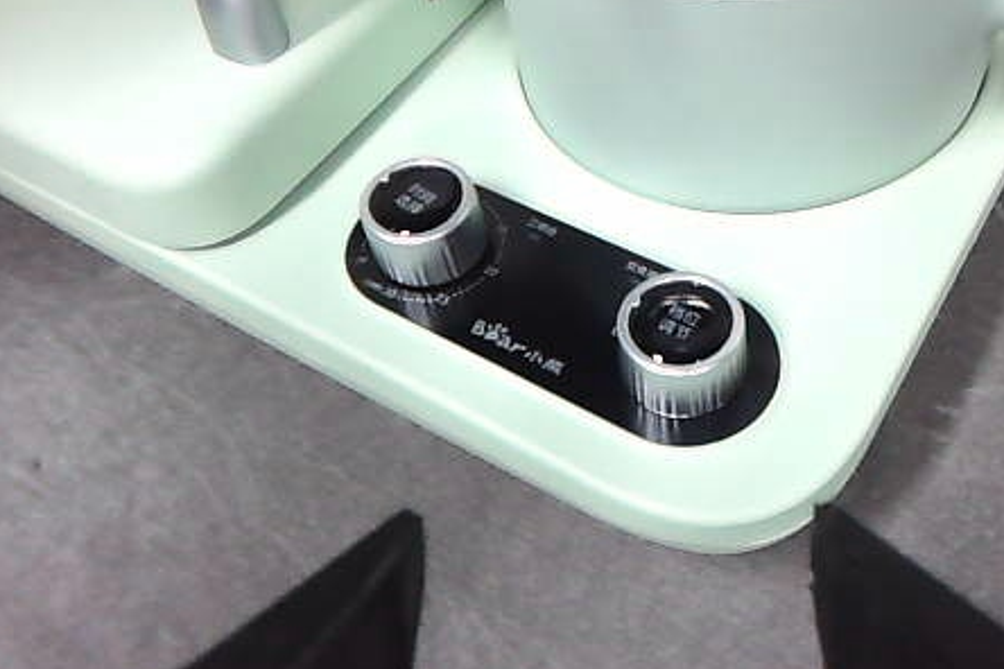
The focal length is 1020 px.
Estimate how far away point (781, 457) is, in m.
0.255
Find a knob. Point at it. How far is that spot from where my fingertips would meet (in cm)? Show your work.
Where the fingertips would meet: at (618, 541), depth ≈ 12.3 cm
Knob: at (679, 324), depth ≈ 25.9 cm
Forward = object depth - fingertip depth = 25.9 - 12.3 = 13.6 cm
Right of the fingertips ≈ 1.7 cm
Down from the fingertips ≈ -2.3 cm
Straight-line distance = √(forward² + right² + down²) = √(13.6² + 1.7² + (-2.3)²) = 13.9 cm
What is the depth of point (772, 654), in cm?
28.1
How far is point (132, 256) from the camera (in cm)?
32.5
